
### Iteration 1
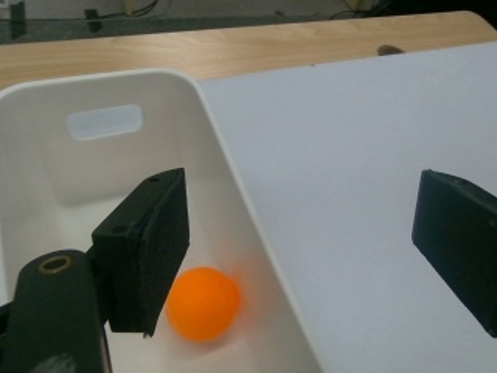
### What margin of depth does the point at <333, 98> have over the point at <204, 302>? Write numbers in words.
one hundred fifty-one millimetres

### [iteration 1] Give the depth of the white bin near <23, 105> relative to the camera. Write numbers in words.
one hundred seventy-one millimetres


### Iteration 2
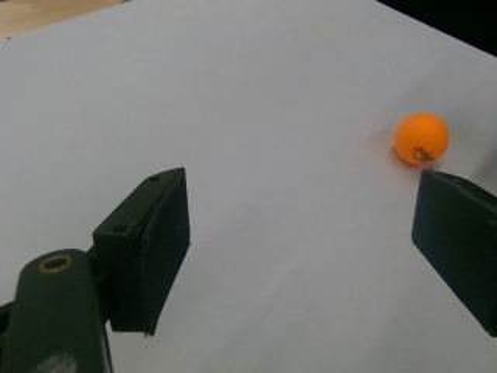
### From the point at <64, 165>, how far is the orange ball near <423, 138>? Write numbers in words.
two hundred fifty-five millimetres


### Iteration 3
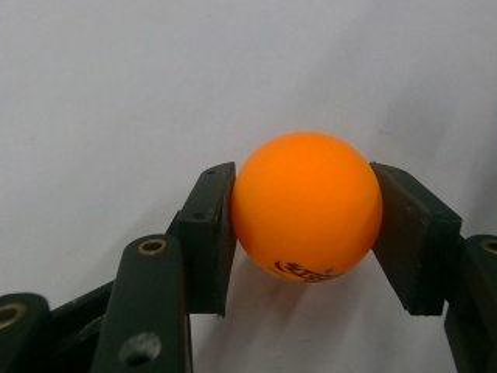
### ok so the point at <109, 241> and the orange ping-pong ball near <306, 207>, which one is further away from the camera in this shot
the point at <109, 241>


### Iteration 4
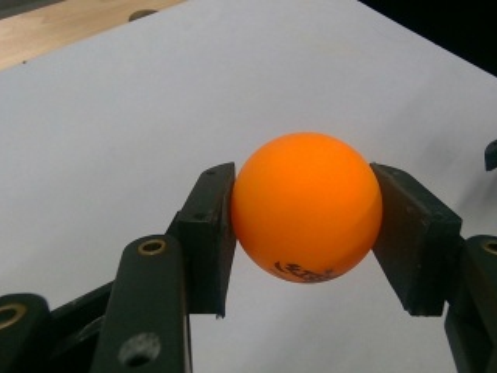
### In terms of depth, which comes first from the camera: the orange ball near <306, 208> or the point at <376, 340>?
the orange ball near <306, 208>

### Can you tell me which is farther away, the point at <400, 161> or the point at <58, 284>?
the point at <400, 161>

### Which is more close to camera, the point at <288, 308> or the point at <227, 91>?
the point at <288, 308>


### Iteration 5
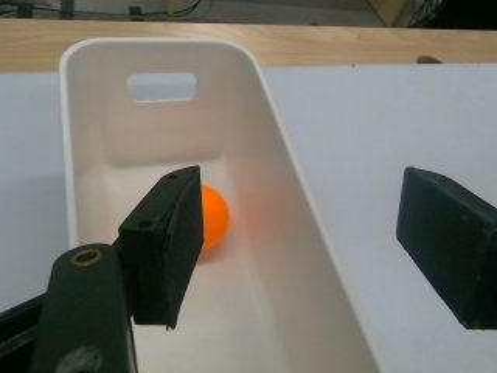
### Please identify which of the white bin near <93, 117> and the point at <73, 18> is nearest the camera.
the white bin near <93, 117>

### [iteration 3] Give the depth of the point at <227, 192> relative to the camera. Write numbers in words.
eighty-nine millimetres

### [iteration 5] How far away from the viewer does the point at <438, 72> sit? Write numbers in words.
three hundred ninety-seven millimetres

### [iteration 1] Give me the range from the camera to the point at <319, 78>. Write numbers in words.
three hundred fifty-seven millimetres

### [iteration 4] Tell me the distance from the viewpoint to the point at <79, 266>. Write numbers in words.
two hundred eighteen millimetres

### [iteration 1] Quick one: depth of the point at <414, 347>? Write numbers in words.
two hundred twenty-four millimetres

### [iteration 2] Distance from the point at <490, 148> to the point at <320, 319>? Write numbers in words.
two hundred thirty-five millimetres

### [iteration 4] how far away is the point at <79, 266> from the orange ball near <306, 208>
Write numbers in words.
one hundred ninety-six millimetres

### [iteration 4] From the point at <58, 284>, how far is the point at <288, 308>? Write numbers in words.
one hundred forty-three millimetres

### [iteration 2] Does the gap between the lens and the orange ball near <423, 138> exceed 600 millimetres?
no

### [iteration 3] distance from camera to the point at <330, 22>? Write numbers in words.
one hundred ninety-seven millimetres

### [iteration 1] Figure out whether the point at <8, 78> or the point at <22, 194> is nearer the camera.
the point at <22, 194>

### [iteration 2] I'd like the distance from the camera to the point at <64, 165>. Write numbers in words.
two hundred thirty-three millimetres

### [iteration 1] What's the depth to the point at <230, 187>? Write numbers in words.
one hundred sixty-five millimetres

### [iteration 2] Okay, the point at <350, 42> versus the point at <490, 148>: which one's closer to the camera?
the point at <490, 148>

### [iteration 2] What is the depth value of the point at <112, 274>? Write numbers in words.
seventy millimetres

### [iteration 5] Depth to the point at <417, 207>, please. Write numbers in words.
ninety-four millimetres

